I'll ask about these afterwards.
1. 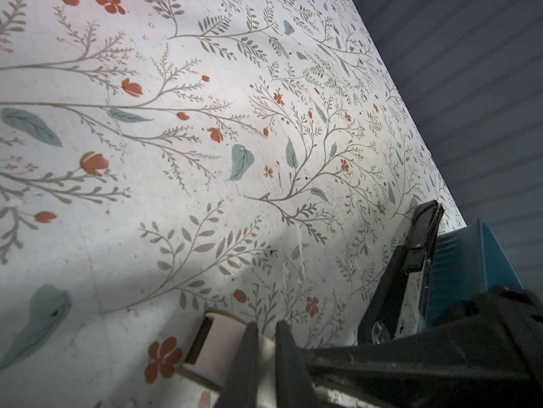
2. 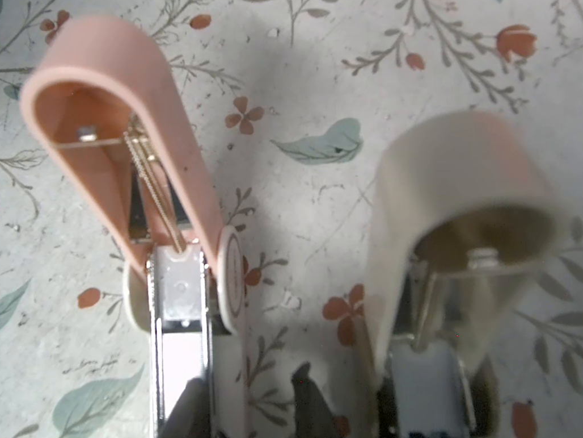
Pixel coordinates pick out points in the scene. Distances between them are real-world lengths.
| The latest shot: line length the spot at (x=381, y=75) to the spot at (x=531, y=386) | 9 centimeters |
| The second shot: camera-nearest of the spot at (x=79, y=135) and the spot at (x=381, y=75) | The spot at (x=79, y=135) |
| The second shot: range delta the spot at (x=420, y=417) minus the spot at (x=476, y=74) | -3 centimeters |
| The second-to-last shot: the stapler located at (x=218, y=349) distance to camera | 10 centimeters |
